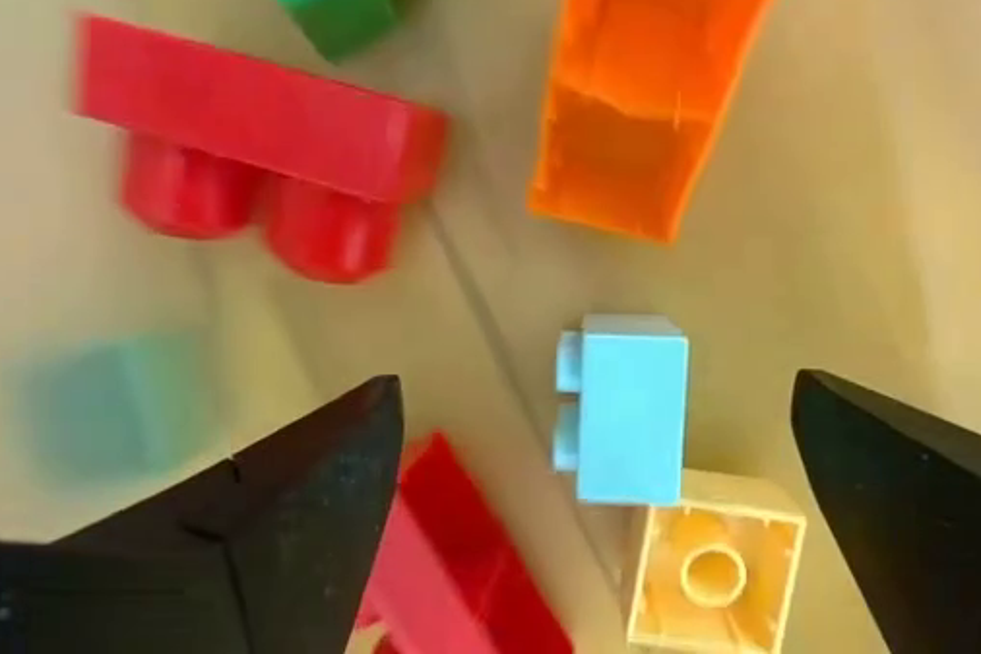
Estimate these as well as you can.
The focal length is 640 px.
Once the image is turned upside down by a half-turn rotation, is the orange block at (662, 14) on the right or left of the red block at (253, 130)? left
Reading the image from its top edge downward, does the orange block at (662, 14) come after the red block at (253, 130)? no
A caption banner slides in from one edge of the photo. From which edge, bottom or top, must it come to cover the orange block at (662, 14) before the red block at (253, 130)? top
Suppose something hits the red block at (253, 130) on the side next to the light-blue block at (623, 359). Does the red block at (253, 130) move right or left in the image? left
